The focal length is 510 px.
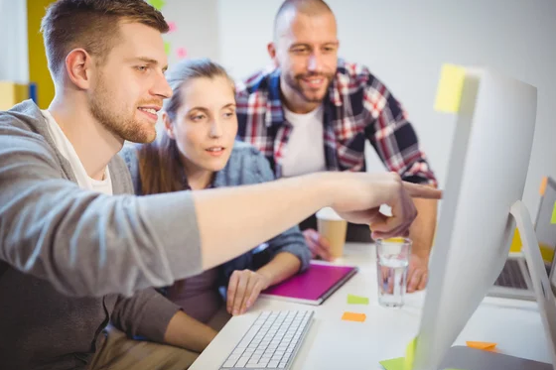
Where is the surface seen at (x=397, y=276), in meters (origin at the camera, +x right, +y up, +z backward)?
(0.27, -0.20, -1.14)

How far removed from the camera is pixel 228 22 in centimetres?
289

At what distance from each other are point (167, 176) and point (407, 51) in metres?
1.57

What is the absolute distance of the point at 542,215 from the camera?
1.47 metres

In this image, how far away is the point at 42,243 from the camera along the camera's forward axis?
60 cm

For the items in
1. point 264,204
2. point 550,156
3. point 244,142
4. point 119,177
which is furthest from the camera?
point 550,156

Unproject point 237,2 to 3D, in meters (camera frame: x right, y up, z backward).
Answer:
(-0.22, 1.01, -2.86)

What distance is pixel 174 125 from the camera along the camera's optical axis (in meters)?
1.59

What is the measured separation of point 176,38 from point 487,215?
269 centimetres

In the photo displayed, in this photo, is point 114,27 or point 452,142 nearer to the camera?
point 452,142

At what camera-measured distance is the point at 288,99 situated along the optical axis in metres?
2.11

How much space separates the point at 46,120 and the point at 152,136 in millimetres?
210

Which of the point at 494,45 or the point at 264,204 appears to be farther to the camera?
the point at 494,45

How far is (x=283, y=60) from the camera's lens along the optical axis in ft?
6.74

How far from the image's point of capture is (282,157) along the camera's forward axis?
2.10 meters

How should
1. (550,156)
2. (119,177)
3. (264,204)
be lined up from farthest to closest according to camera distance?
(550,156), (119,177), (264,204)

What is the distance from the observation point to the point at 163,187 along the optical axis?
1553 millimetres

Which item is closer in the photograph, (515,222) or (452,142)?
(452,142)

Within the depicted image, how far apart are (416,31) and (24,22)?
6.31 feet

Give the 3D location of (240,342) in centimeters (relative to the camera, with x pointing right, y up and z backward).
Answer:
(-7, -28, -92)

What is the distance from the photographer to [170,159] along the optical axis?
1597 mm

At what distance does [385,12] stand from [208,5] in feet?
3.35

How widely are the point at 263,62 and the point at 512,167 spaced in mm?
2227
